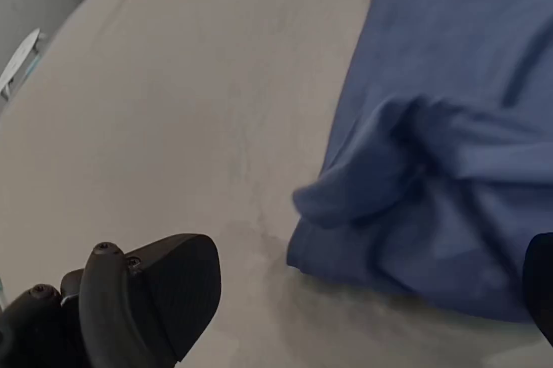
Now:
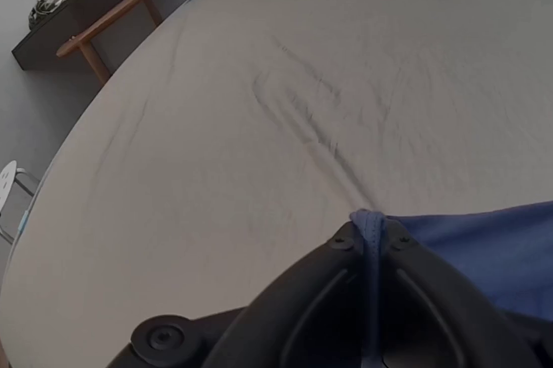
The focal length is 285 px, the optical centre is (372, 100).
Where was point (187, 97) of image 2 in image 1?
out of view
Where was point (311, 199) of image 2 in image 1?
[356, 4]
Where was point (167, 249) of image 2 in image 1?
[173, 51]
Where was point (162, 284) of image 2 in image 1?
[154, 84]
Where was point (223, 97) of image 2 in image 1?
out of view
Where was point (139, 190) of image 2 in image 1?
[160, 7]
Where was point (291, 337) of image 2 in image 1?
on the gripper
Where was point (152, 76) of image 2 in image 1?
out of view
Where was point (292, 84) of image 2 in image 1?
out of view
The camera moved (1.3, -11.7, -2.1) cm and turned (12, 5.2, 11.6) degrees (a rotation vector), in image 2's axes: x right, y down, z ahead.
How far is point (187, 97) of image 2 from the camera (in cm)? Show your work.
In image 1: out of view, so can't triangulate
Depth ≈ 40.1 cm
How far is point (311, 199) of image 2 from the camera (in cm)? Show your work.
In image 1: (356, 4)
Lens distortion: too large to triangulate
Depth ≈ 25.2 cm
